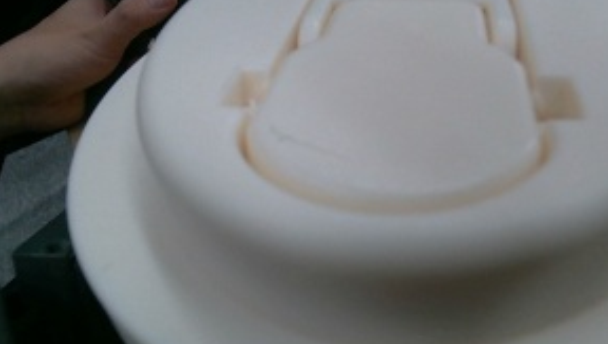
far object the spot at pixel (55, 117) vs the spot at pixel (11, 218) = spot at pixel (11, 218)
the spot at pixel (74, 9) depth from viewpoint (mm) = 318
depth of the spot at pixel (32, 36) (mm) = 307
